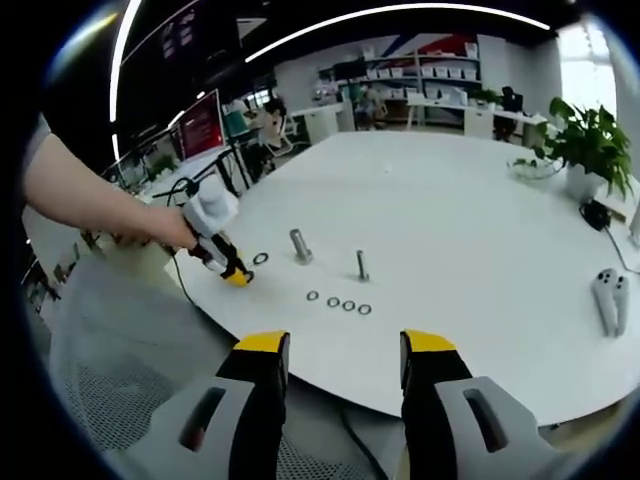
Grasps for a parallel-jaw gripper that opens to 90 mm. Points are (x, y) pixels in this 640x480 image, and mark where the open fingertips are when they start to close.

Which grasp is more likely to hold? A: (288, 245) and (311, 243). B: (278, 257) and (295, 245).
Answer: A

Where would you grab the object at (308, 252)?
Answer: [[288, 247], [311, 242]]

